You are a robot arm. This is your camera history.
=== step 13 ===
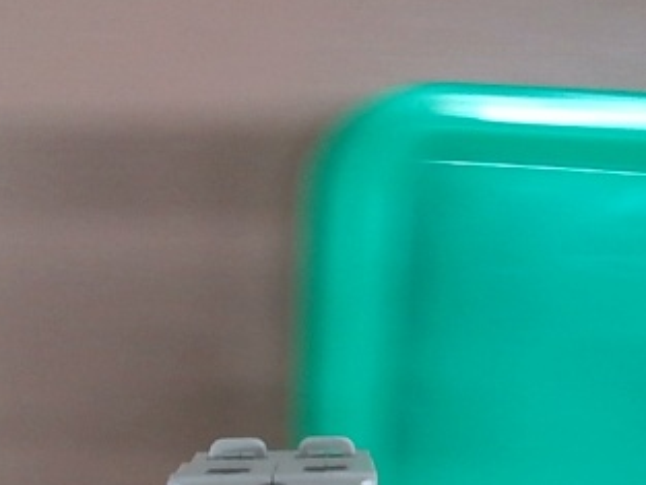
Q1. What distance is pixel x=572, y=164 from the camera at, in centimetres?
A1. 26.3 centimetres.

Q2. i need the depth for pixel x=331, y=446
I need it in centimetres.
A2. 16.4 centimetres.

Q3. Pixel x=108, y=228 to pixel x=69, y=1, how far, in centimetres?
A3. 7.6 centimetres.

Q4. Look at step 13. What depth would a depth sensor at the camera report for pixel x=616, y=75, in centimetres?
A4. 26.1 centimetres.

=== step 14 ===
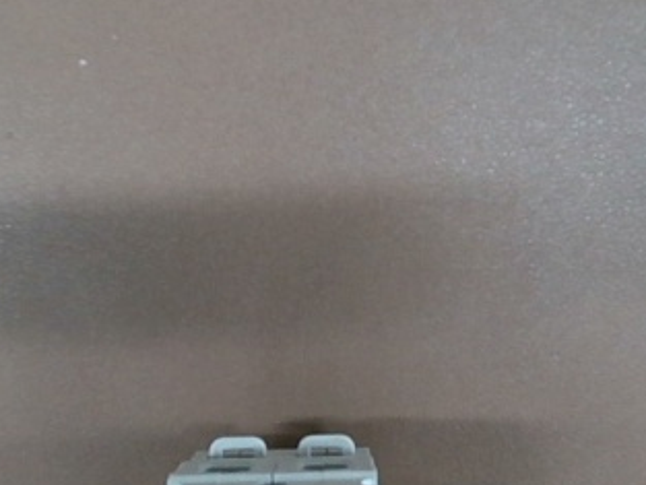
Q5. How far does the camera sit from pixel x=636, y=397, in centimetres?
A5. 16.7 centimetres.

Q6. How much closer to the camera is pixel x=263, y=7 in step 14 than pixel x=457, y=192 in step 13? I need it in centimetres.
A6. 10.0 centimetres.

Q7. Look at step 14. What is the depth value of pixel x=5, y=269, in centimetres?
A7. 17.9 centimetres.

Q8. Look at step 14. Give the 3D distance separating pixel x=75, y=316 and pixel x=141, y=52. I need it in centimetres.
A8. 5.9 centimetres.

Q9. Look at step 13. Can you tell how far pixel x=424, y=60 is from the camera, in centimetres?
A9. 26.6 centimetres.

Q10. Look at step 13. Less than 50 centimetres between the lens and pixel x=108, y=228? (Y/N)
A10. Y.

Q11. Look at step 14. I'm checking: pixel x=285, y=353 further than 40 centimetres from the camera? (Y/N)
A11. N.

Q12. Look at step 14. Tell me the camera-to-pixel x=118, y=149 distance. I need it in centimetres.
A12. 17.5 centimetres.

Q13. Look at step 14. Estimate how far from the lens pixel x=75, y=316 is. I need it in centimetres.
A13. 17.8 centimetres.

